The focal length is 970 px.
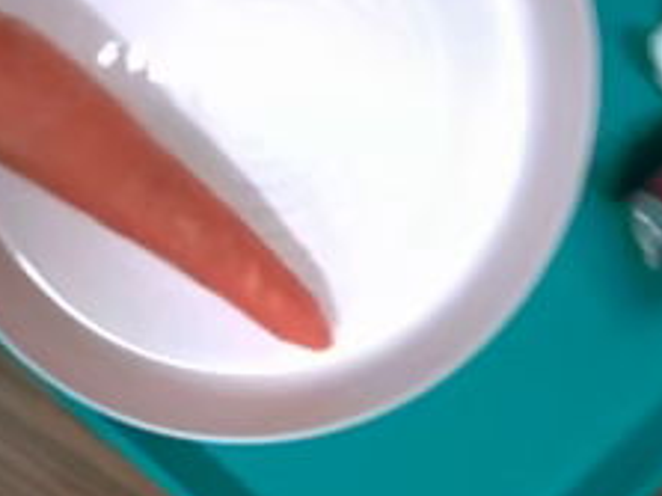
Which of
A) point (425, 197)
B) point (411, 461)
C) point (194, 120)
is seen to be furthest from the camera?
point (411, 461)

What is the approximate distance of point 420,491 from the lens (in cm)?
31.6

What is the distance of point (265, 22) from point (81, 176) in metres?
0.07

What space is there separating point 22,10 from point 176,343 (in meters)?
0.10

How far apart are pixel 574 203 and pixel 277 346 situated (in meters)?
0.10

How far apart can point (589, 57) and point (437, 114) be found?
0.04 m

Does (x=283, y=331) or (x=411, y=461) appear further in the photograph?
(x=411, y=461)

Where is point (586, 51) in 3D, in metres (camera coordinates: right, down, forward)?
(0.070, -0.054, 0.271)

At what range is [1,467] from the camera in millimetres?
273

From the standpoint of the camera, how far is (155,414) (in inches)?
10.29

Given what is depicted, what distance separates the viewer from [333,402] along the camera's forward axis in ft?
0.92

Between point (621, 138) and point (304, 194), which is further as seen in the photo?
point (621, 138)

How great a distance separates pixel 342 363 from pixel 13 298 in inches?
3.82

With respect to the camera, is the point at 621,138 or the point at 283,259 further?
the point at 621,138

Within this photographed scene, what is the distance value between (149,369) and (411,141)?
100 millimetres

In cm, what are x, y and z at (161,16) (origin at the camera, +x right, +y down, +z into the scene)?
(-4.4, -6.0, 25.6)

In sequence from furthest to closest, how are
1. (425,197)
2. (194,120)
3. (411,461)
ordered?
(411,461), (425,197), (194,120)

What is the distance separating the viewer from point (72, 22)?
0.25 meters

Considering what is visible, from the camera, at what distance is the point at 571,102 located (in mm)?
279

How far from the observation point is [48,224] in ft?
0.83

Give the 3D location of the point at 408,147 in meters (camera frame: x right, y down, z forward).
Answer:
(0.022, -0.029, 0.284)

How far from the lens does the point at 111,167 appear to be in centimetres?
23.2

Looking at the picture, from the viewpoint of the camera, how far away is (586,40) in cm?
27.0
